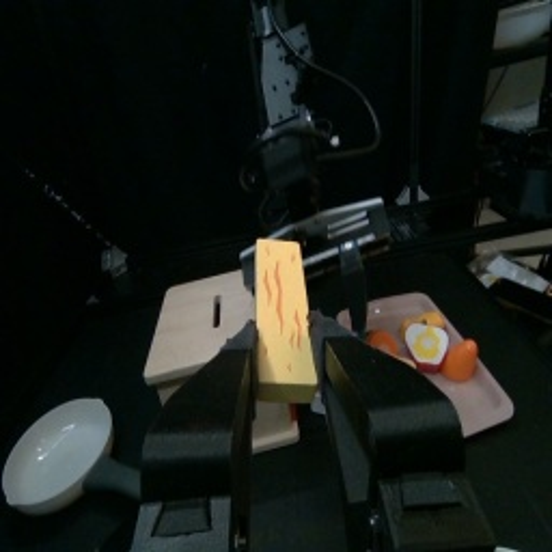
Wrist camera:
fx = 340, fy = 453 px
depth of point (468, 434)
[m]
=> 0.368 metres
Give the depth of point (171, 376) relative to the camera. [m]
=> 0.347 metres
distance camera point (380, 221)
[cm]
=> 31.6 centimetres
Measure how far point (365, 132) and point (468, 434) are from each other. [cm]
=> 65.5 centimetres
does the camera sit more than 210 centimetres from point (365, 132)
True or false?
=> false
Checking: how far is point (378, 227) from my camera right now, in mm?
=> 314 millimetres
